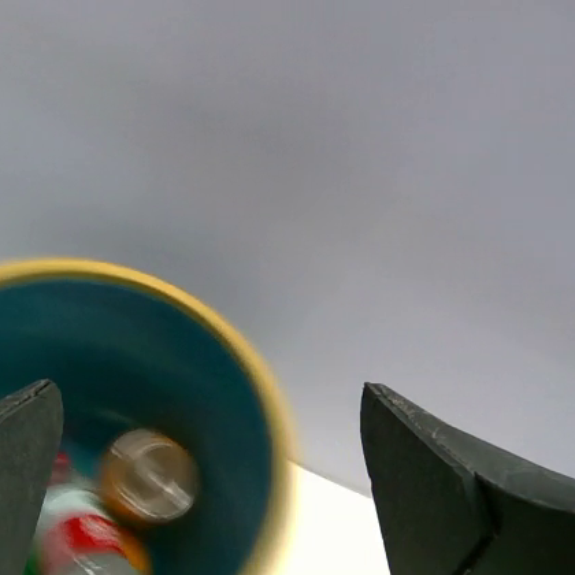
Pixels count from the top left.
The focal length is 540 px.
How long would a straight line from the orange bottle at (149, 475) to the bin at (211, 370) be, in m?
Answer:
0.105 m
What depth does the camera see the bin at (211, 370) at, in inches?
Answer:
14.6 in
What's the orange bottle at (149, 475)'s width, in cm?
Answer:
8.0 cm
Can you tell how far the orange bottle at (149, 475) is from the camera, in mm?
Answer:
412 mm
